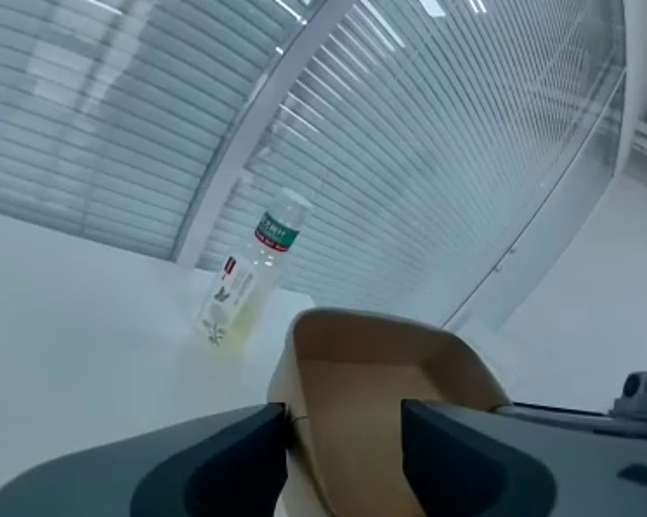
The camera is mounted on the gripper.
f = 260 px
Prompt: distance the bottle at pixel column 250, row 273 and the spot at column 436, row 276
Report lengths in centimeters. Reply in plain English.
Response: They're about 71.9 cm apart.

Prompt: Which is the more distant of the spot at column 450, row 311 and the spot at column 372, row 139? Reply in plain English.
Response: The spot at column 450, row 311 lies farther out.

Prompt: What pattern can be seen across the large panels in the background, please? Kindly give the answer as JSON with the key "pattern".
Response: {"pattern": "parallel stripes"}

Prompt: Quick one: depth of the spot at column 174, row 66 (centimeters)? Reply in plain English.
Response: I'd say 27.2 cm.

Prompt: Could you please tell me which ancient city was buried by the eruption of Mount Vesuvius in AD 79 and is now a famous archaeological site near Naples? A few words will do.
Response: Pompeii (Herculaneum was buried too)

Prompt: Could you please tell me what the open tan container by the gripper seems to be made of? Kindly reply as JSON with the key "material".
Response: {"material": "cardboard or paper"}

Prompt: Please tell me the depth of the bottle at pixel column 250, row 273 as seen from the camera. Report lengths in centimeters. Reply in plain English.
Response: That's 25.7 cm.

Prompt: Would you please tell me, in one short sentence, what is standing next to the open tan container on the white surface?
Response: A clear bottle with a label is standing next to the container.

